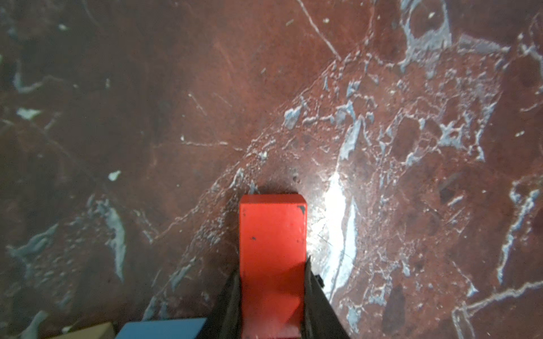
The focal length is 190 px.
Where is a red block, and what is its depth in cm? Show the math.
Location: (272, 214)
Edges: (239, 266), (304, 266)
Apparent size = 304 - 239 = 65 px
Real size ≈ 2.8 cm
Depth = focal length × real size / apparent size = 190 × 2.8 / 65 = 8.2 cm
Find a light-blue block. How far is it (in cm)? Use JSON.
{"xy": [181, 328], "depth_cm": 9.2}
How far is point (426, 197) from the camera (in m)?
0.11
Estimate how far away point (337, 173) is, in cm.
9.9
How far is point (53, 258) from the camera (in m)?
0.09
